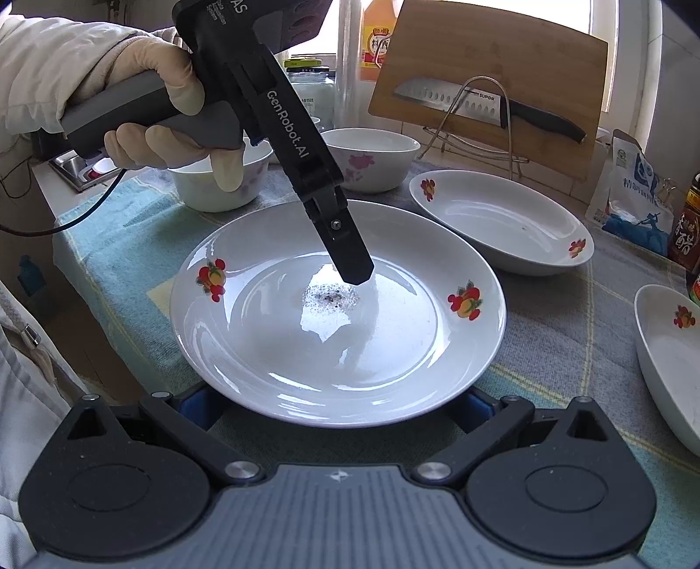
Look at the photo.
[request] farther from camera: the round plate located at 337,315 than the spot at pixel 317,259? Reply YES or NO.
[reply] NO.
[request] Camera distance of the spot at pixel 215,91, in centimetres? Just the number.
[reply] 13.8
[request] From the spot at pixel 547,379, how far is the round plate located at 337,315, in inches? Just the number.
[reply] 5.0
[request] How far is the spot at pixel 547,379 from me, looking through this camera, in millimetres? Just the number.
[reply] 158
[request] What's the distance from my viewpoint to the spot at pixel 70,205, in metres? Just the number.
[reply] 0.351
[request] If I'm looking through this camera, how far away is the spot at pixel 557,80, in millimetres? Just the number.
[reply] 297
